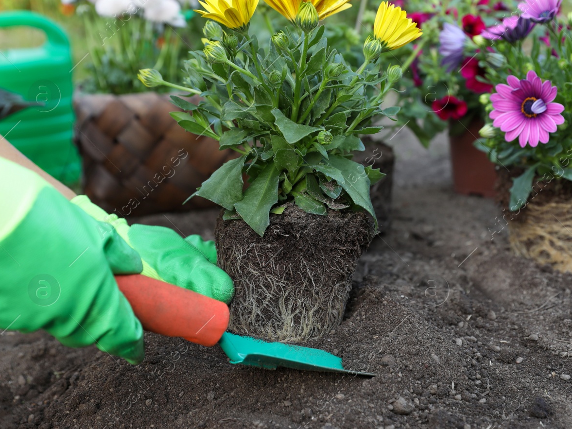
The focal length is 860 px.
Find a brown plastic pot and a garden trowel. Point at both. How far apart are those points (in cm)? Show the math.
Brown plastic pot: pixel (471, 164), depth ≈ 108.0 cm
Garden trowel: pixel (213, 326), depth ≈ 67.9 cm
Difference across the image ≈ 30.1 cm
Depth difference = 108.0 − 67.9 = 40.1 cm
Total distance = √(difference across the image² + depth difference²) = √(30.1² + 40.1²) = 50.1 cm
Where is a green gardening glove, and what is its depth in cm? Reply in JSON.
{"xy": [169, 254], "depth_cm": 72.6}
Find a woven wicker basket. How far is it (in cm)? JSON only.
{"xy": [141, 155], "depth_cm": 100.9}
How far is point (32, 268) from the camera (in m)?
0.596
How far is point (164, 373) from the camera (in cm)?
72.5
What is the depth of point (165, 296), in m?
0.664
